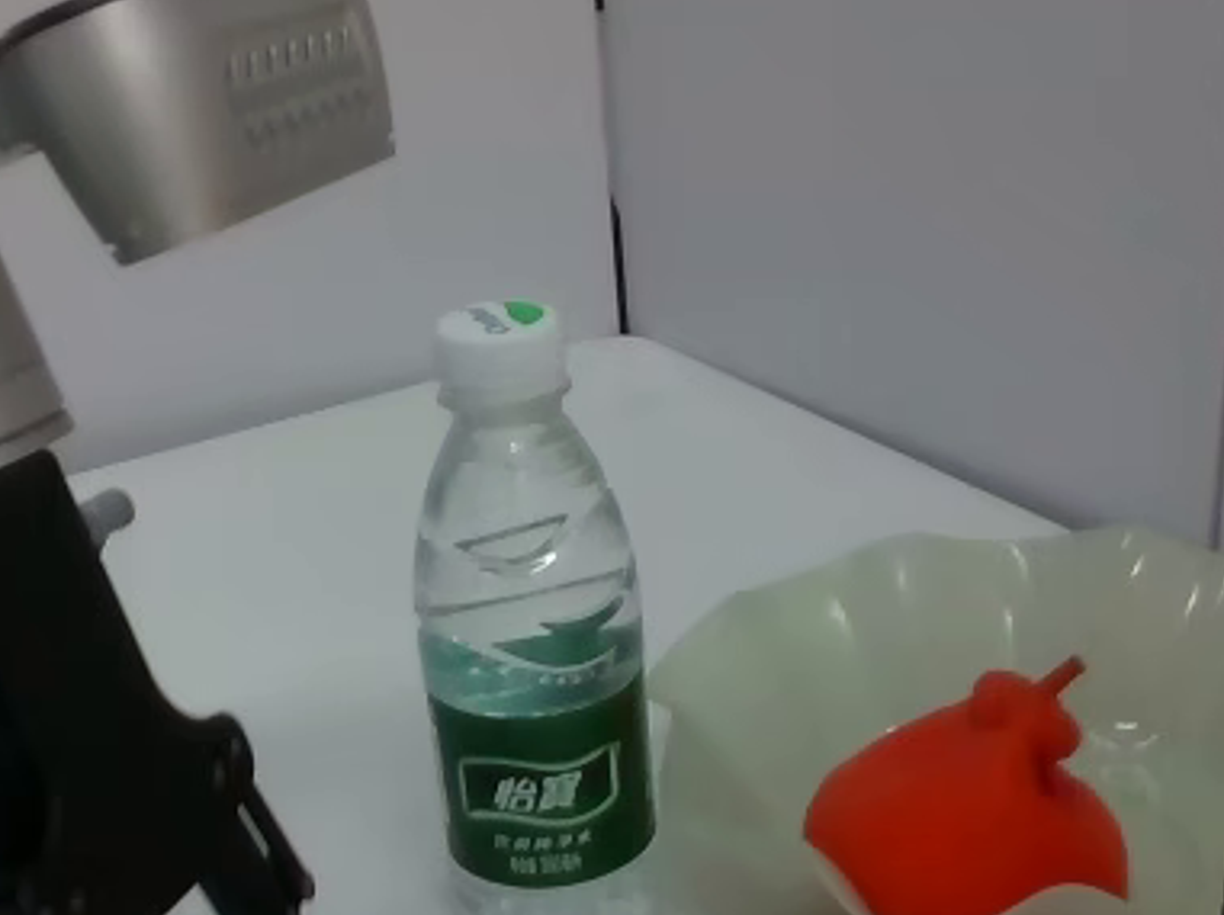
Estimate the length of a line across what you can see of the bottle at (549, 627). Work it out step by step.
Real size ~ 5.8 cm
Endpoints: (417, 642), (641, 618)
Apparent size = sqrt((641 - 417)**2 + (642 - 618)**2) = 225 px
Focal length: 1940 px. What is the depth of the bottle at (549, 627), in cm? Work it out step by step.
Distance from the camera = focal length * real size / apparent size = 1940 * 5.8 / 225 = 50.0 cm
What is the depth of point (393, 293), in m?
0.959
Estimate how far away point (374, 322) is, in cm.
96.1
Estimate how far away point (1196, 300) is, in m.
0.671
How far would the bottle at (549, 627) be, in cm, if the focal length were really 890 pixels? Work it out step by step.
Distance from the camera = focal length * real size / apparent size = 890 * 5.8 / 225 = 22.9 cm
